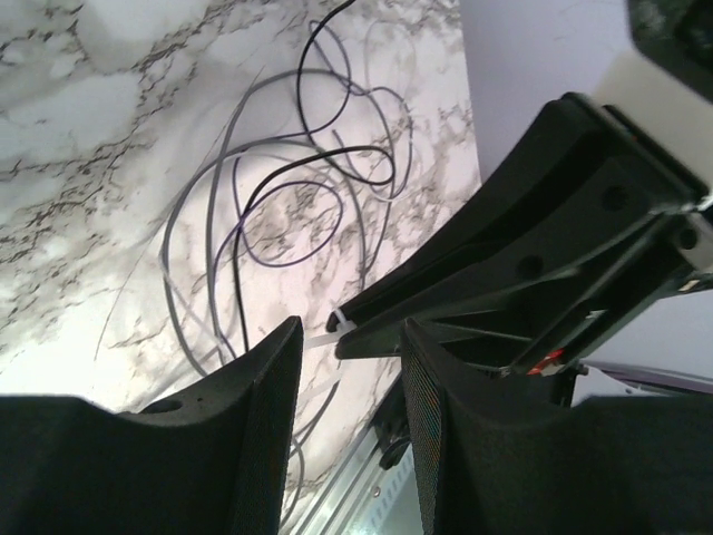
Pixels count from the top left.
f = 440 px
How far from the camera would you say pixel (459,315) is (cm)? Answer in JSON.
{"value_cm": 17.4}
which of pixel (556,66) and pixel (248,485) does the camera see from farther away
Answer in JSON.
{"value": "pixel (556,66)"}
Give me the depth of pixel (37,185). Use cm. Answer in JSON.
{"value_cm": 17.1}
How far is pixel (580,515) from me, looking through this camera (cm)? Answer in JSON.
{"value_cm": 3.6}
